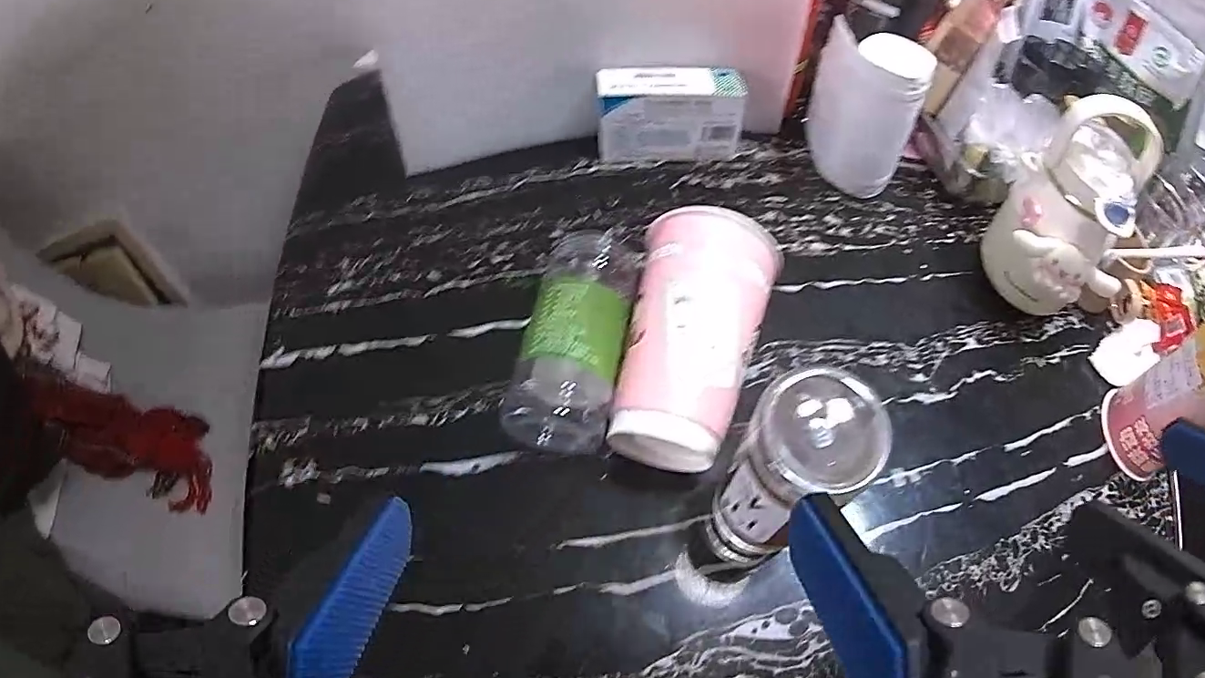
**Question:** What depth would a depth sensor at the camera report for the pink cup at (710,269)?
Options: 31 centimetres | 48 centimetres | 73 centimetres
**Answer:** 31 centimetres

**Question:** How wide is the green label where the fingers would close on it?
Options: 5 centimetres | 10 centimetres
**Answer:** 5 centimetres

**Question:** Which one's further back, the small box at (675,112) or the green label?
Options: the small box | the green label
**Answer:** the small box

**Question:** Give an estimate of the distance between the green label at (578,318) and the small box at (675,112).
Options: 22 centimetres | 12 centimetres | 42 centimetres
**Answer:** 22 centimetres

